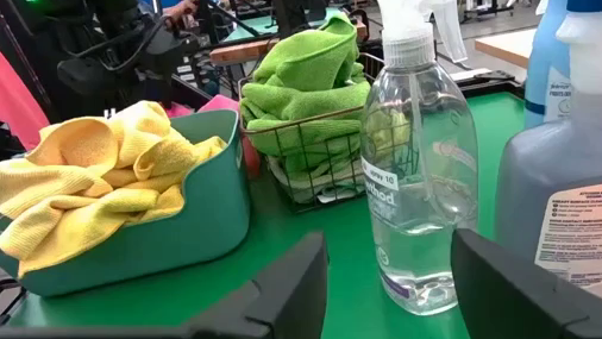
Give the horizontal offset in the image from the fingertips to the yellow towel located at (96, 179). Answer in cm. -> Left by 25.5 centimeters
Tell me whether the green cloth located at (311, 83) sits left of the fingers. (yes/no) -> Yes
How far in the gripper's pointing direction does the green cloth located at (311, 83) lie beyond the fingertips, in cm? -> 34.6 centimeters
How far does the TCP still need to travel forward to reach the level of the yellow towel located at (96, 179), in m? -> 0.254 meters
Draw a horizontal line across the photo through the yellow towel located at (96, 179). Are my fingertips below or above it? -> Below
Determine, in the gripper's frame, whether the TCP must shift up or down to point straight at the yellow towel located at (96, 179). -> Down
